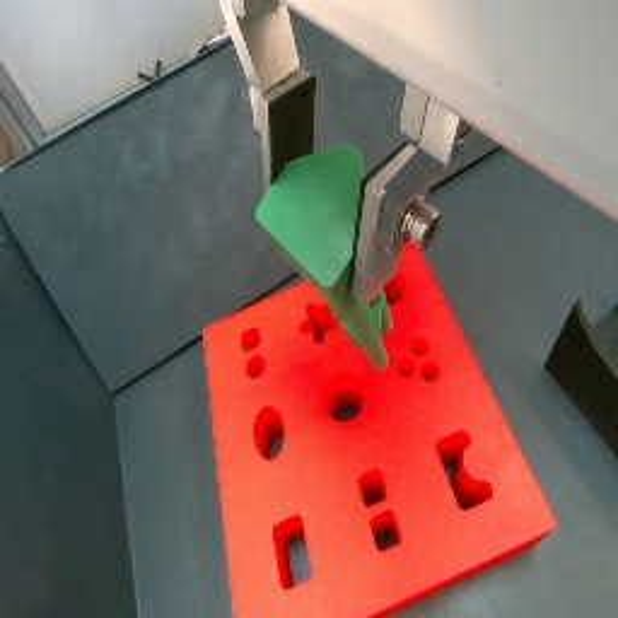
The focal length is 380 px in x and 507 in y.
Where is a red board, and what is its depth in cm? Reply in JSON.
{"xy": [397, 486], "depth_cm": 28.8}
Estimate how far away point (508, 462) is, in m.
0.279
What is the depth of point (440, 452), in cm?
30.8
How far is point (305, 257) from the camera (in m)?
0.136
